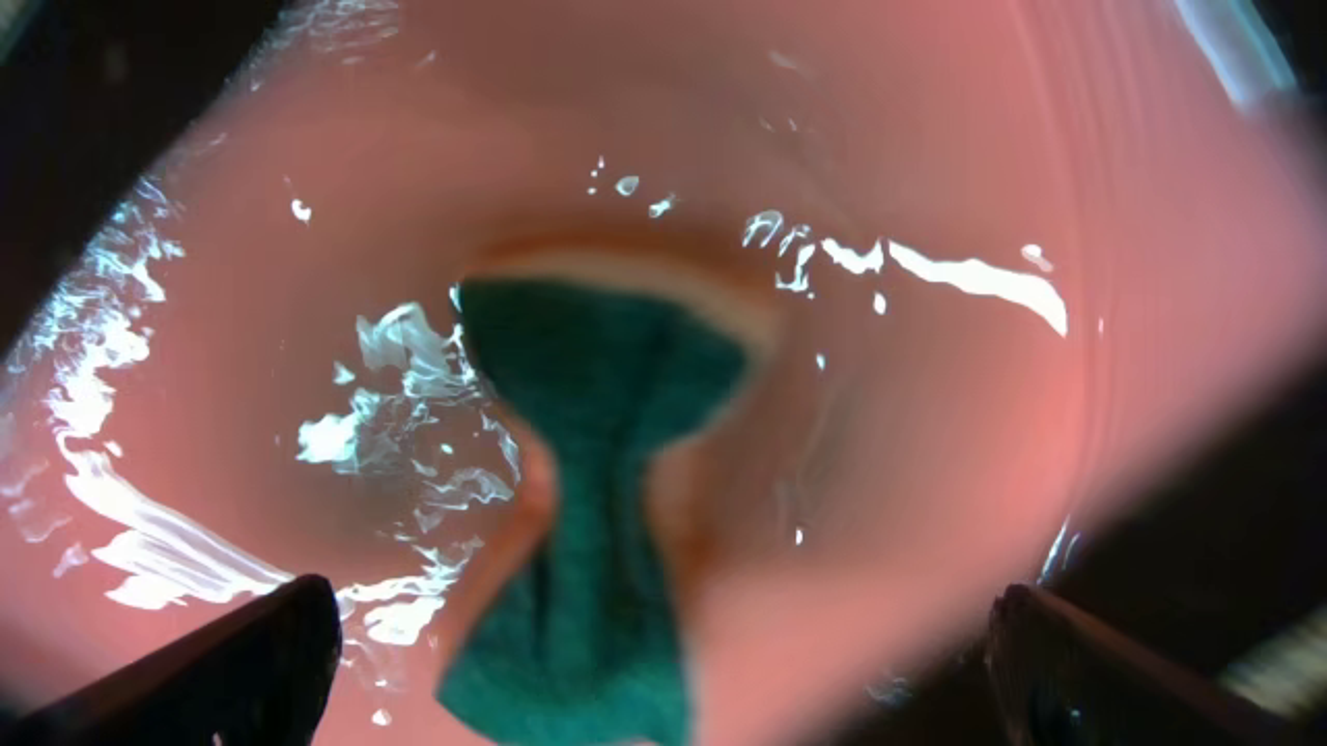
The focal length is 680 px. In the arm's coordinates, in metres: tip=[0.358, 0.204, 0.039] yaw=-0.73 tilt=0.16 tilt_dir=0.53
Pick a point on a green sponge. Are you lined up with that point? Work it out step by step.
Green sponge: pixel (606, 363)
Going straight down, the gripper lands at: (650, 491)
Error right in the image ≈ -0.008 m
Error up in the image ≈ 0.026 m
Image right, in the arm's axes = (cos(yaw), sin(yaw)) = (cos(-0.73), sin(-0.73)) = (0.745, -0.667)
Image up, in the arm's axes = (-sin(yaw), cos(yaw)) = (0.667, 0.745)
Move = error right · image right + error up · image up = -0.008 · (0.745, -0.667) + 0.026 · (0.667, 0.745) = (0.011, 0.025) m
New position = tip + move = (0.358, 0.204) + (0.011, 0.025) = (0.369, 0.229) m
Distance to move = √(0.011² + 0.025²) = 0.027 m
Lined up (within 0.02 m)? 0.027 ≥ 0.02, so no
